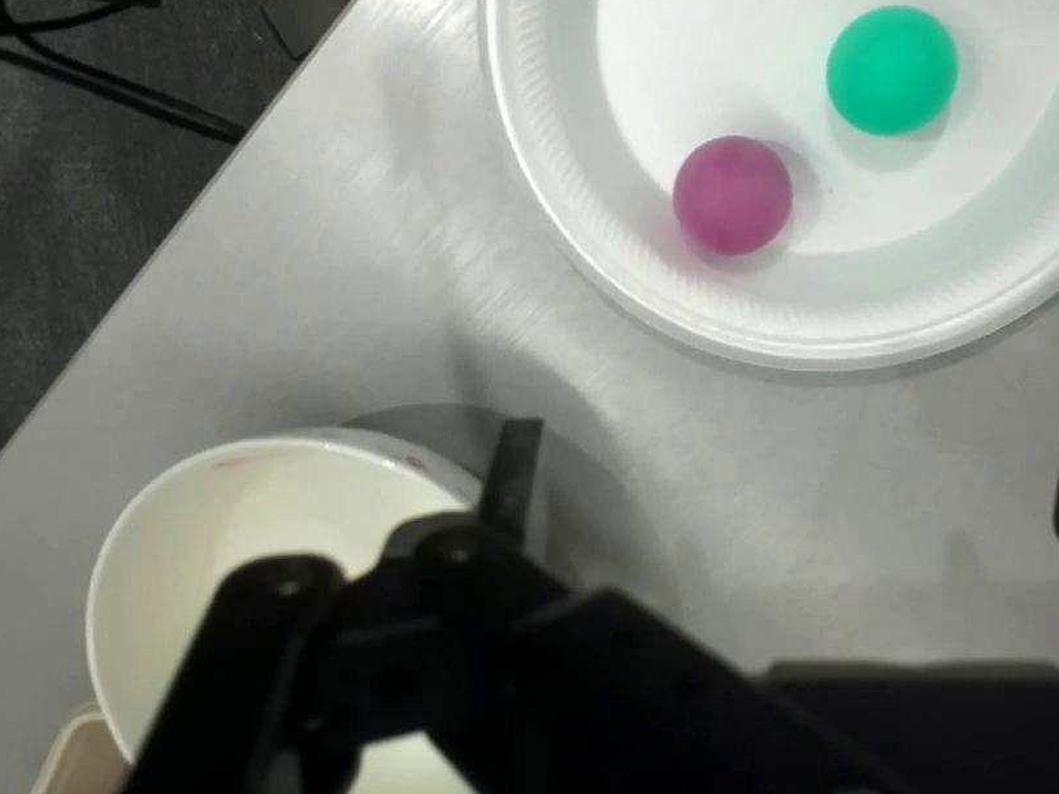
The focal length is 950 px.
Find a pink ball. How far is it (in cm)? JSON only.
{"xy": [734, 196], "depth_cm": 31.0}
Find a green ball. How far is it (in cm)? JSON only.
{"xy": [890, 72], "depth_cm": 29.1}
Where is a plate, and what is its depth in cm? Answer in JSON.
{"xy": [738, 29], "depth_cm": 32.4}
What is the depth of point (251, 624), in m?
0.10
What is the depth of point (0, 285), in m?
1.31
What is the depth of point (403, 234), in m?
0.37
